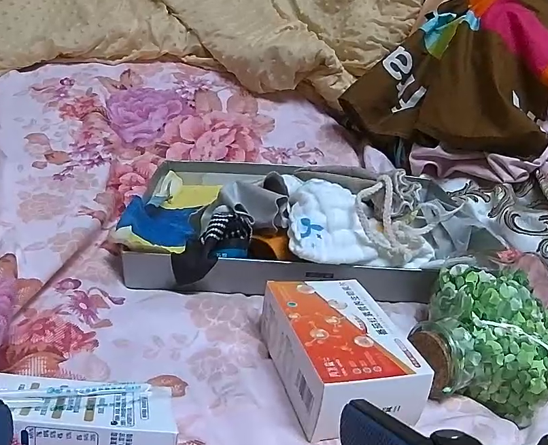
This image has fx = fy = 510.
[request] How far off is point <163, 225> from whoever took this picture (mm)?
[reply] It's 526 mm away.
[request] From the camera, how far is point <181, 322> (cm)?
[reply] It's 36.2 cm away.
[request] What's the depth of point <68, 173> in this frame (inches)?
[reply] Depth: 21.4 in.
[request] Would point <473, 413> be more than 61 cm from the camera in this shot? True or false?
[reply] False
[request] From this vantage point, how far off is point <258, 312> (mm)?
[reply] Roughly 392 mm from the viewpoint.
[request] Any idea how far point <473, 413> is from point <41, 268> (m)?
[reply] roughly 0.336 m
